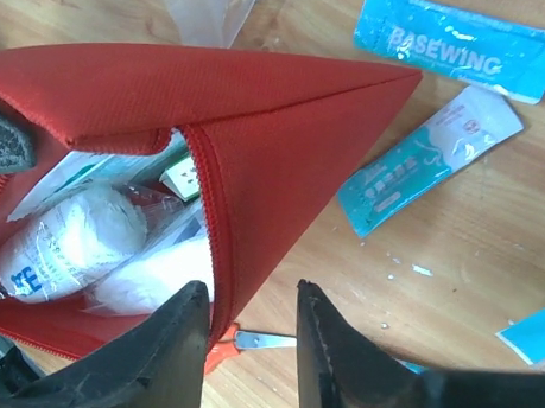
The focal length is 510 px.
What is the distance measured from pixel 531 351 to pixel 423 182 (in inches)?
2.78

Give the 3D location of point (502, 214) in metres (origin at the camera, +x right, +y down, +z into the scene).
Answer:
(0.084, 0.004, 0.187)

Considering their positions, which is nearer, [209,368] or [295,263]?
[295,263]

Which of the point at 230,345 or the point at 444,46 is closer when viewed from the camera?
the point at 444,46

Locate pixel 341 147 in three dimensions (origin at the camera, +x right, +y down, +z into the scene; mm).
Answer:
(22, -18, 162)

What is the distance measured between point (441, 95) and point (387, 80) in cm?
3.2

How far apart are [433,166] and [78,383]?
0.508 feet

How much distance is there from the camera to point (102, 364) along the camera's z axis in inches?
3.30

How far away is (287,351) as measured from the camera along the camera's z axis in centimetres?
24.6

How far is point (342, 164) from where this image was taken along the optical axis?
166 millimetres

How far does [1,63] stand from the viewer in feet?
0.47

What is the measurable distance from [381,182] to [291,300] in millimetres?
73

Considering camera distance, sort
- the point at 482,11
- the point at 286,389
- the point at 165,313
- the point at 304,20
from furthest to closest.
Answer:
the point at 286,389
the point at 304,20
the point at 482,11
the point at 165,313

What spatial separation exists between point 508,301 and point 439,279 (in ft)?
0.09

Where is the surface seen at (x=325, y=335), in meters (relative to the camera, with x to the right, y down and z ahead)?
(0.010, 0.025, 0.098)

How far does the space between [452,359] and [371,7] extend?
0.471ft

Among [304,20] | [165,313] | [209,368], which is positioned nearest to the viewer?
[165,313]

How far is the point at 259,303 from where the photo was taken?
0.828 feet

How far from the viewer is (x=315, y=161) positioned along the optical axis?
0.506 ft

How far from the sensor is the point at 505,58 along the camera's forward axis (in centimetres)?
17.8

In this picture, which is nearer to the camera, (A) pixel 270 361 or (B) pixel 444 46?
(B) pixel 444 46

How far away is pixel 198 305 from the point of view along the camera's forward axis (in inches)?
4.96

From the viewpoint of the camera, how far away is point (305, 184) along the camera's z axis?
15.4 cm
